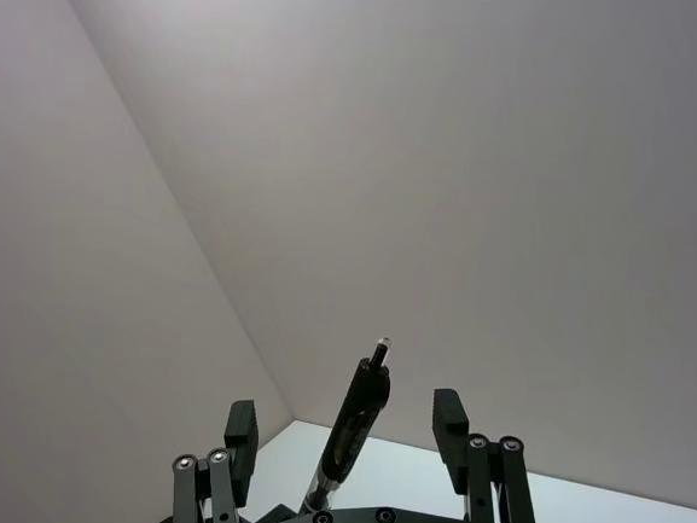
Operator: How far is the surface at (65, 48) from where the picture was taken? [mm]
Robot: 792 millimetres.
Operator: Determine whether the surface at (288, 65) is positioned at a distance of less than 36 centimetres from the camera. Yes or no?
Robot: No.
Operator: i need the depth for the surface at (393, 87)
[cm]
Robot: 53.0 centimetres.
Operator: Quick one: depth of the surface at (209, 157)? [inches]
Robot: 31.9 inches.
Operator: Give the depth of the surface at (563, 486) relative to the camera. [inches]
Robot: 23.1 inches.
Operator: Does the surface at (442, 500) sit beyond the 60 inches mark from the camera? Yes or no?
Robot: No.
